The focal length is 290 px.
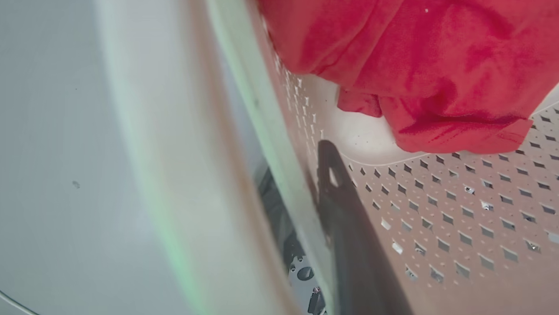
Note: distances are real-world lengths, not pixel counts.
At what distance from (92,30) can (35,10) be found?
8.2 centimetres

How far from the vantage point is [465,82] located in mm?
178

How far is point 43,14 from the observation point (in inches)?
15.99

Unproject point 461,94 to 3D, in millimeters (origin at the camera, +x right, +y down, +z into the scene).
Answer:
(125, -43, 182)

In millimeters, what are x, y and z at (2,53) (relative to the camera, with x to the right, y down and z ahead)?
(-396, -148, 425)

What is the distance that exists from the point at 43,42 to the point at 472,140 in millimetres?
546

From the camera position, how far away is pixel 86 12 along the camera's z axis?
405 mm

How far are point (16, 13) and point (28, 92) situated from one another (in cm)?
11.1

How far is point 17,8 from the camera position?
0.402 meters

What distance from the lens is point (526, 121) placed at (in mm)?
200

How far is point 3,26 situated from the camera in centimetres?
41.1

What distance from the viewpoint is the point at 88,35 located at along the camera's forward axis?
0.413m

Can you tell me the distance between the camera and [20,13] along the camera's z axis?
405mm

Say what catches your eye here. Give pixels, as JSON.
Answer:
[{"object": "blurred handle", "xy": [150, 104]}]
